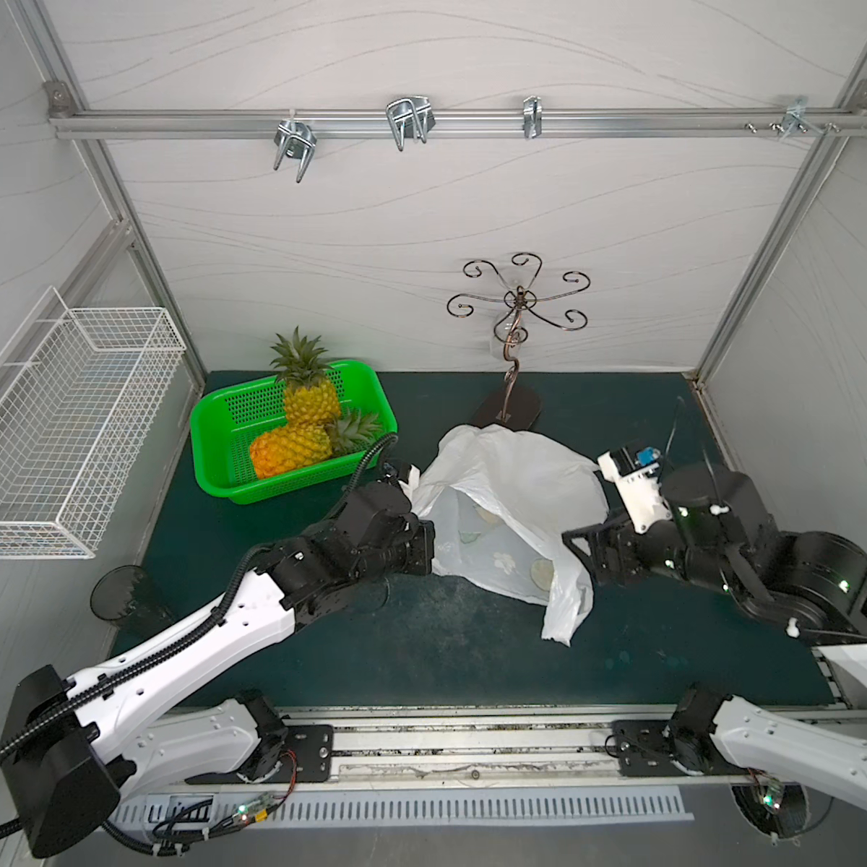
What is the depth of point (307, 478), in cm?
99.8
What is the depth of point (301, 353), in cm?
97.0
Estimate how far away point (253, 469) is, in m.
0.967
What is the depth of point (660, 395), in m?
1.208
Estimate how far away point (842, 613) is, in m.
0.398
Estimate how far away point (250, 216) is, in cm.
95.1
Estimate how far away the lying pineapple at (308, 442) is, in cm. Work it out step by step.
True span ≈ 22.3 cm
Opposite edges: (249, 457), (368, 428)
Apparent span = √((368 − 249)² + (457 − 428)²) = 122 px
Focal length ≈ 530 px
Distance = focal length × true span / apparent span = 530 × 22.3 / 122 = 96.9 cm
